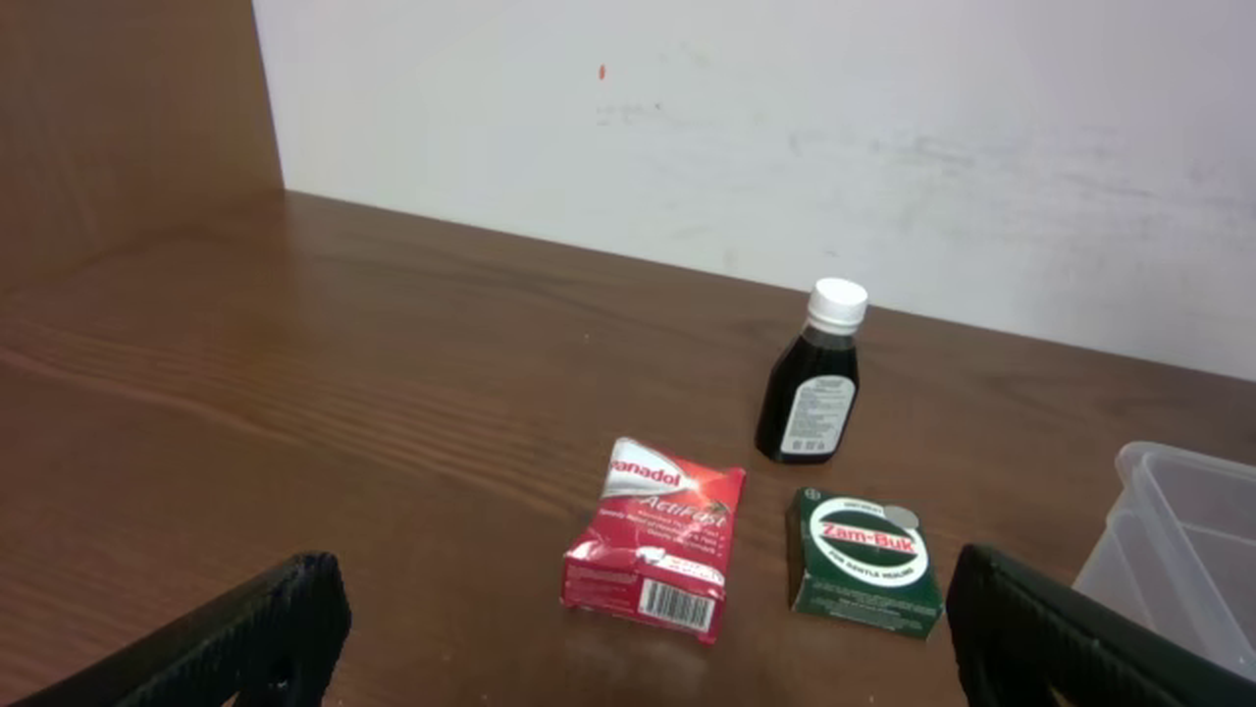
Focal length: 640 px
Grasp planning: width of the red Panadol packet at column 648, row 556 (cm)?
6.2 cm.
Determine the physical width of the white cap at column 838, row 297. Answer in cm.
2.8 cm.
How far is the green Zam-Buk box at column 860, row 570 from where the picture was taken (cm)?
28.7 cm.
I need to know which is nearer the camera, the white cap at column 838, row 297 or the red Panadol packet at column 648, row 556.
The red Panadol packet.
